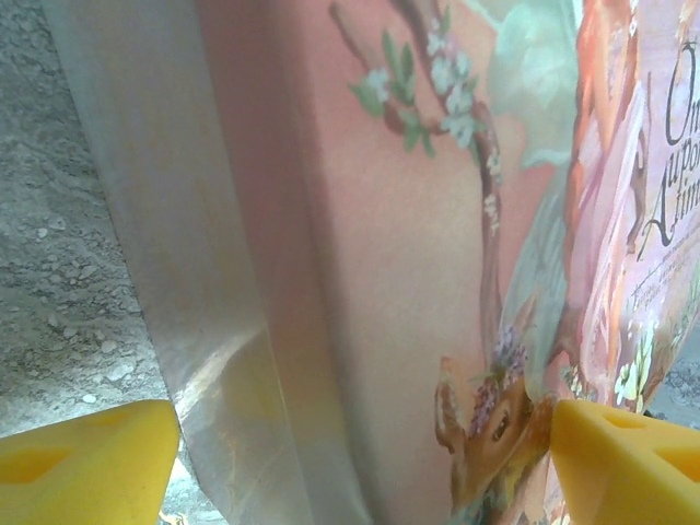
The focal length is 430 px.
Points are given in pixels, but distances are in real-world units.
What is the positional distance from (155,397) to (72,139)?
68 mm

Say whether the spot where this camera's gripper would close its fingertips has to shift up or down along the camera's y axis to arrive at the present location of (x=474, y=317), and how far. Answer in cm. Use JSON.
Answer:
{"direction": "up", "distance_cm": 2.7}

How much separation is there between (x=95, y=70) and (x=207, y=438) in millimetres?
84

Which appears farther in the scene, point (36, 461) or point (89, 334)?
point (89, 334)

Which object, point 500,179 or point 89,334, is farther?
point 89,334

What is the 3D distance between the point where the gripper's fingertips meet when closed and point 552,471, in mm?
46

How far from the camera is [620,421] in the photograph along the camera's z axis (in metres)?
0.079

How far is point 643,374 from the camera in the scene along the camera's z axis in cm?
13.9

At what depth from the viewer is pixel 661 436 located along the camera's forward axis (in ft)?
0.234

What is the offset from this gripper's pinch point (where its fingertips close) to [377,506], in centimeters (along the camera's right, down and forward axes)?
(0.2, -0.2, -3.5)

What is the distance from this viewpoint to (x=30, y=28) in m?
0.086

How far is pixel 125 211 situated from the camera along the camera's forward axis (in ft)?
0.304

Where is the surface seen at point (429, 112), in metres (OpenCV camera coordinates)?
(0.009, -0.018, 0.051)

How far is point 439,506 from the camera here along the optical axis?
0.212ft

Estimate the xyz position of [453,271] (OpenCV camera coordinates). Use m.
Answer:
(0.013, 0.001, 0.058)

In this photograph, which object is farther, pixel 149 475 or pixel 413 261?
pixel 149 475

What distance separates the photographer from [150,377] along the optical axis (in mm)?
115

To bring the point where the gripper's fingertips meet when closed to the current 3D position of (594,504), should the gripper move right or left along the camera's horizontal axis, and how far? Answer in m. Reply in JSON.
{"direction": "right", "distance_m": 0.042}

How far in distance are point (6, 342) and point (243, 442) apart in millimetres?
57

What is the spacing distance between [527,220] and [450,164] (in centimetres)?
2.1

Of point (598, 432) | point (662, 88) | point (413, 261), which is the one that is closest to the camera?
point (413, 261)

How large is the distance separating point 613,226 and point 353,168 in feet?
0.247

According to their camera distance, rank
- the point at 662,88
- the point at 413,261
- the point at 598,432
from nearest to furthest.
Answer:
the point at 413,261 < the point at 598,432 < the point at 662,88

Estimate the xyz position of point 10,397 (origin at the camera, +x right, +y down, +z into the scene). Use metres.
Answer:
(-0.076, 0.030, 0.094)

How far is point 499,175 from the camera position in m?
0.061

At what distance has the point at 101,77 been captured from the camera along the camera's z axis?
3.18 inches

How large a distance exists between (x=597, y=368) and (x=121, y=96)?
0.391 ft
